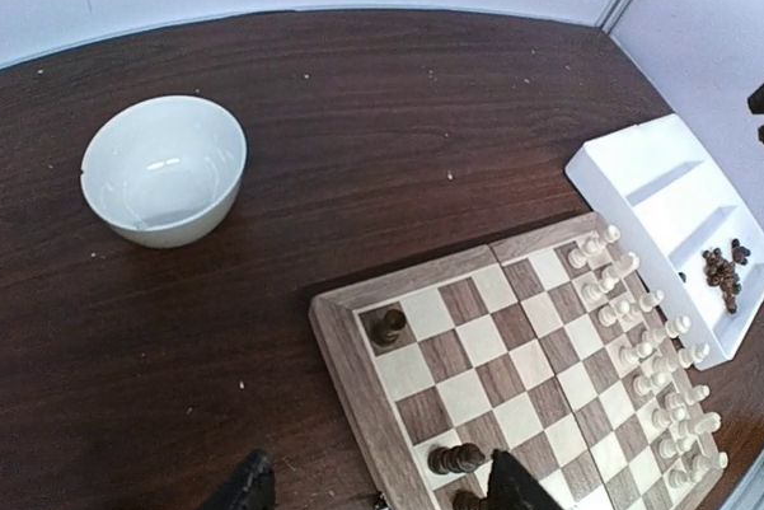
Prompt: How far is the board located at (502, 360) from the end of the gripper fingers, in meters?
Response: Close to 0.208 m.

Prompt: How far apart sideways are the gripper tips and the dark brown chessmen located at (463, 458), and in what direction, in meters?
Response: For the dark brown chessmen located at (463, 458): 0.042 m right.

Prompt: The dark brown chessmen located at (463, 458): how far in front of the fingers, along the direction the hand points, in meters?
Response: Approx. 0.075 m.

